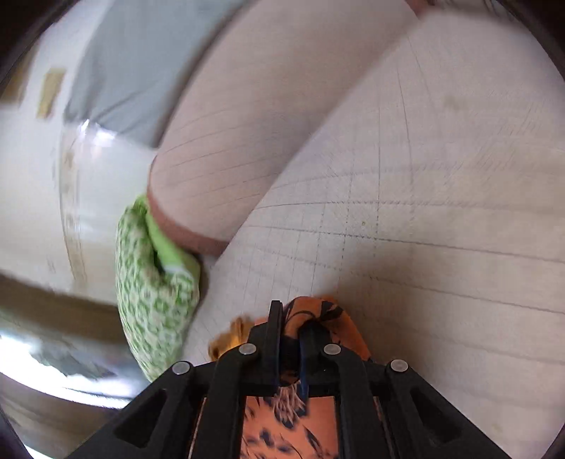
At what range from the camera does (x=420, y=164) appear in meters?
0.130

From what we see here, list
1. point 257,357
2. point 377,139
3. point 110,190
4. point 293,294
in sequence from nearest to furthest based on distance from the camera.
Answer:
point 257,357, point 377,139, point 293,294, point 110,190

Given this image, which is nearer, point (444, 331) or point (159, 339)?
point (444, 331)

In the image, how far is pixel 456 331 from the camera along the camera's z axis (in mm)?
93

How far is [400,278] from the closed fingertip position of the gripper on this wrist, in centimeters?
7.8

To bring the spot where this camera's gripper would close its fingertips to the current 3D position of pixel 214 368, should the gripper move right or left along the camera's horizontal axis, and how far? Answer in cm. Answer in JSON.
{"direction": "left", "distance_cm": 2.8}

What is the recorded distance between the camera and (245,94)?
239mm

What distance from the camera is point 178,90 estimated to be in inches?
10.91

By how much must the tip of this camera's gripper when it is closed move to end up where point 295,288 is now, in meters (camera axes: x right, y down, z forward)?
(0.008, 0.003, 0.080)

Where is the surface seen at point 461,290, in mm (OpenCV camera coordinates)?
(106, 26, 97)

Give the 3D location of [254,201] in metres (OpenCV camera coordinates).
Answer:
(-0.051, -0.074, 0.335)

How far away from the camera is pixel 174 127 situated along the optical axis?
0.277m

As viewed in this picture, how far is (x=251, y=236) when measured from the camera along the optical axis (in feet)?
0.996

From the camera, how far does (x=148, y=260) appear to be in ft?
1.270

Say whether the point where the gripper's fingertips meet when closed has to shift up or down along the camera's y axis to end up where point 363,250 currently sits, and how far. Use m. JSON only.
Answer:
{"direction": "up", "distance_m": 0.035}

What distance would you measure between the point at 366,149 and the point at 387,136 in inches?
0.95

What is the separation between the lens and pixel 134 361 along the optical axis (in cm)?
80.9

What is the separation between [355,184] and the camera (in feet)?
0.582

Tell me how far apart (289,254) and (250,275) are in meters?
0.080

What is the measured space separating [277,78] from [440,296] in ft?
0.991

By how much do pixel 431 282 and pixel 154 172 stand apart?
0.430 m

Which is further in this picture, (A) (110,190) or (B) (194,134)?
(A) (110,190)

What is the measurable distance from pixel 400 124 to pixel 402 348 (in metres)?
0.177

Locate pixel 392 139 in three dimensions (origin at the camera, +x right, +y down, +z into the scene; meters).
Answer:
(0.090, -0.092, 0.151)

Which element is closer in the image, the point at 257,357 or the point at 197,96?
the point at 257,357

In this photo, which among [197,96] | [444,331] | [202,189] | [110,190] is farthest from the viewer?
[110,190]

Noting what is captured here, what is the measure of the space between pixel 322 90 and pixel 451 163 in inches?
8.48
